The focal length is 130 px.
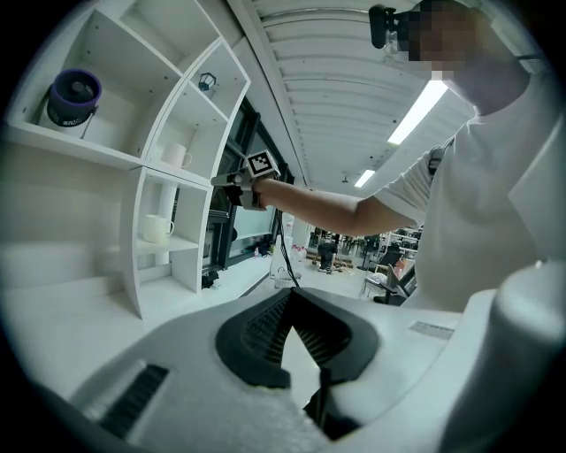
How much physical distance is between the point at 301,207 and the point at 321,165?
3813 millimetres

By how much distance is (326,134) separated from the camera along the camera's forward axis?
219.5 centimetres

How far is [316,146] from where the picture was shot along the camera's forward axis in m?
2.70

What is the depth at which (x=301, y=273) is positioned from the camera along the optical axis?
9.423 ft

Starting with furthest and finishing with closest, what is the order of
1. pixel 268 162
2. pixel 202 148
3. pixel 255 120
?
pixel 255 120 > pixel 202 148 > pixel 268 162

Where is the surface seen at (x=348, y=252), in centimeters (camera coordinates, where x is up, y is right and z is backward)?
(-106.0, 238.9, -480.7)

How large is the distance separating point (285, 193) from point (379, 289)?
2.60 meters

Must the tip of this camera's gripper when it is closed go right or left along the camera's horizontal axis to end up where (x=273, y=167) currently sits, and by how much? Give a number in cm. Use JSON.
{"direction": "left", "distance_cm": 4.0}

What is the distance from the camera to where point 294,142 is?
247.7cm

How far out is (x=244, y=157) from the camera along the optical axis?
5.215 ft

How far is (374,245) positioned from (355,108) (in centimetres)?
443.8

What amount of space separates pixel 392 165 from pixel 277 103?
2.64 meters

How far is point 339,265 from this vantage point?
419.0 centimetres

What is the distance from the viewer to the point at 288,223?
8.962 ft

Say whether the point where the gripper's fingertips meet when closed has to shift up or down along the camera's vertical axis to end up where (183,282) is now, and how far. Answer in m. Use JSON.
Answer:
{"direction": "down", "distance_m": 0.240}

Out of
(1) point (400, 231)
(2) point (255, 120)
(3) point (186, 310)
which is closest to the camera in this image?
(3) point (186, 310)

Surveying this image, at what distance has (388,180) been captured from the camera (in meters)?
3.06

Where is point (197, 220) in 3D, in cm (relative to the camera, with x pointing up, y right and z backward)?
(1.9, -38.2, -51.8)

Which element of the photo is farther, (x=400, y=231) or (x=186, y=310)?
(x=400, y=231)

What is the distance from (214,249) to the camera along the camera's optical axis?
1.64 m

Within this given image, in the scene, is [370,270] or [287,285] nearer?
[287,285]

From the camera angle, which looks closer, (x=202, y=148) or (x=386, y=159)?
(x=202, y=148)

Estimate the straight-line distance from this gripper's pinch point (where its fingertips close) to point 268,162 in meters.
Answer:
0.32

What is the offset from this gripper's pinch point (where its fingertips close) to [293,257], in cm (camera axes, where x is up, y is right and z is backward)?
(-77.7, 17.9, -319.6)

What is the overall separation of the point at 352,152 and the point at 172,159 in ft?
10.52

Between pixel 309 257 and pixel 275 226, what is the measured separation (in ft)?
5.44

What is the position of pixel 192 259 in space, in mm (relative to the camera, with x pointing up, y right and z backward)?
(-158, -426, -527)
